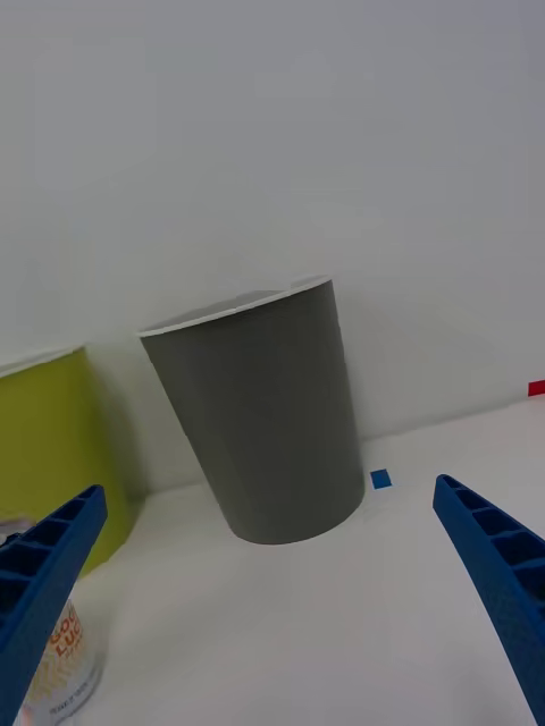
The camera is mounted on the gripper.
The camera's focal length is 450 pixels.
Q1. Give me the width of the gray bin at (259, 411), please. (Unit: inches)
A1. 6.5

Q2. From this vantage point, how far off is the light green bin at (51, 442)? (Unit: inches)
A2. 17.3

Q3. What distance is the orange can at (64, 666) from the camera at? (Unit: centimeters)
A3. 30.1

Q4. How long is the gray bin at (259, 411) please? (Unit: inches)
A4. 11.3

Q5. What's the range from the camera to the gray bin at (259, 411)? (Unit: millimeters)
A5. 381

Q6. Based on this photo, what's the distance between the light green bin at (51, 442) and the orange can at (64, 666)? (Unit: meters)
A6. 0.205

